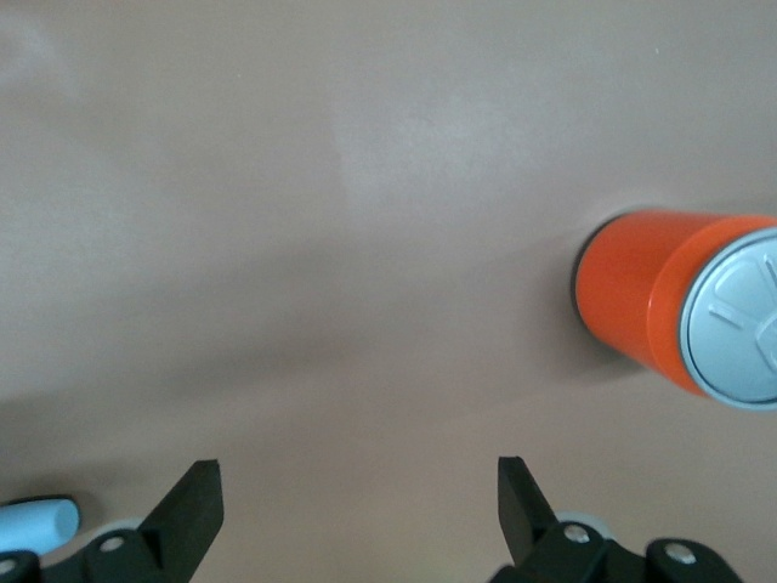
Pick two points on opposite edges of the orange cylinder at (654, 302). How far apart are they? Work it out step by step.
True size ≈ 15.9 cm
Endpoints: (633, 358), (689, 213)
Size in the image = √((689 − 633)² + (358 − 213)²) = 155 px
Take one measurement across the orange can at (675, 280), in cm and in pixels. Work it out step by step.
True size ≈ 17.8 cm
Endpoints: (675, 211), (675, 383)
Size in the image = 383 − 211 = 172 px
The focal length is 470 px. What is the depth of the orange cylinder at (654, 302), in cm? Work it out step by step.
Distance = focal length × true size ÷ size in the image = 470 × 15.9 ÷ 155 = 48.2 cm
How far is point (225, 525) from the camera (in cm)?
65.5
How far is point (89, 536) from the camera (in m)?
0.652
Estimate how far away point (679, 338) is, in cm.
40.4
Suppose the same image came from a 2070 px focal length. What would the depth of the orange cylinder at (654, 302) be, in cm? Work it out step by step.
Distance = focal length × true size ÷ size in the image = 2070 × 15.9 ÷ 155 = 212.3 cm
